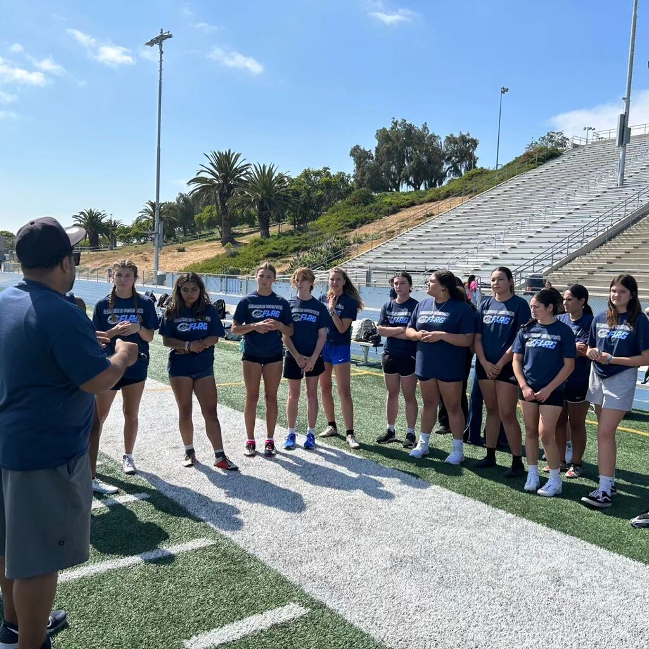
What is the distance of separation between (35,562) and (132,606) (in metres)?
0.99

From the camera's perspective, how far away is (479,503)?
4.37 meters

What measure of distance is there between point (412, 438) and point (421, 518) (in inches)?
71.5

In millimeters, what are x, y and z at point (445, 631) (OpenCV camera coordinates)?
(598, 1512, 2725)

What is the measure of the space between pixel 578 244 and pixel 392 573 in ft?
70.0

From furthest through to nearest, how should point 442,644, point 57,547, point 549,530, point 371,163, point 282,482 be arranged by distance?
1. point 371,163
2. point 282,482
3. point 549,530
4. point 442,644
5. point 57,547

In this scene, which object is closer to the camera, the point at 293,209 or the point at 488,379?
the point at 488,379

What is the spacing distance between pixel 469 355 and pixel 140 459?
3.42 metres

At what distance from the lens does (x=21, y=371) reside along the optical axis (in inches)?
83.0

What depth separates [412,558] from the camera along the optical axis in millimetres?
3463

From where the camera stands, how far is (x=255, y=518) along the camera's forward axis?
4023 mm

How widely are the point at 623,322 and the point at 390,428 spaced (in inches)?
103

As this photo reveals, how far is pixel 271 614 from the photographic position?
285cm

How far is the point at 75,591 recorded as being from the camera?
3086 millimetres

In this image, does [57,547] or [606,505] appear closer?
[57,547]

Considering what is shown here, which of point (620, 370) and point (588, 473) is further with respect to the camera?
point (588, 473)

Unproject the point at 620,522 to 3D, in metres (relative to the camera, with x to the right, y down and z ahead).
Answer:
(2.19, 1.47, 4.09)

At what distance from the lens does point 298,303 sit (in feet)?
18.8

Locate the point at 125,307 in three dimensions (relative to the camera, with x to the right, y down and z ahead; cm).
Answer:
(-170, -15, 473)

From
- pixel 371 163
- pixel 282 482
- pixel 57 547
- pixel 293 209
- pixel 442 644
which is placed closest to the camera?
pixel 57 547

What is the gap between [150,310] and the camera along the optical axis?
15.9 feet

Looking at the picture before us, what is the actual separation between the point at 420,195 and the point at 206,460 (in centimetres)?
4802

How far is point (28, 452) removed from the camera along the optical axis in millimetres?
2113
